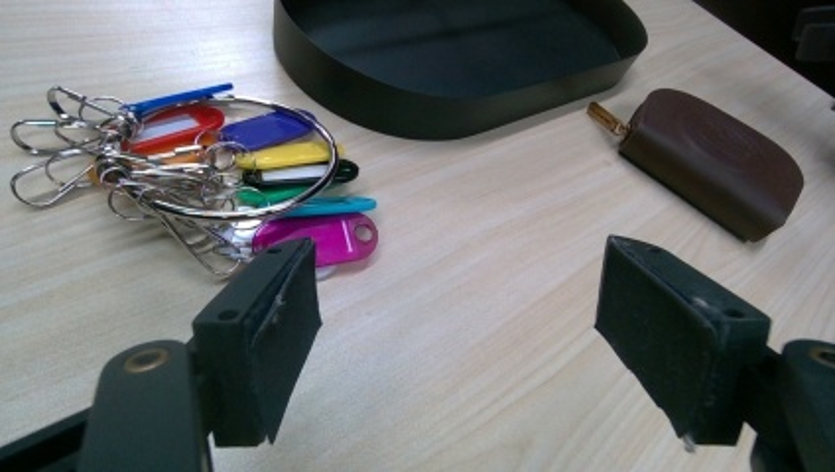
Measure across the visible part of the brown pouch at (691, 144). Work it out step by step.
Physical size: about 10.2 cm
Edges: (638, 108), (788, 212)
Size in the image = sqrt((788 - 638)^2 + (212 - 108)^2) = 183 px
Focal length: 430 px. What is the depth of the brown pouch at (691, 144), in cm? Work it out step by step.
Depth = focal length * physical size / size in the image = 430 * 10.2 / 183 = 24.0 cm
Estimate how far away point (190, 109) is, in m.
0.189
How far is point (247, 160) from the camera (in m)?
0.178
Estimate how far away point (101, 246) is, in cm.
14.8
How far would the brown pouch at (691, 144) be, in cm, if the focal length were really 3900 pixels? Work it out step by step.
Depth = focal length * physical size / size in the image = 3900 * 10.2 / 183 = 217.4 cm
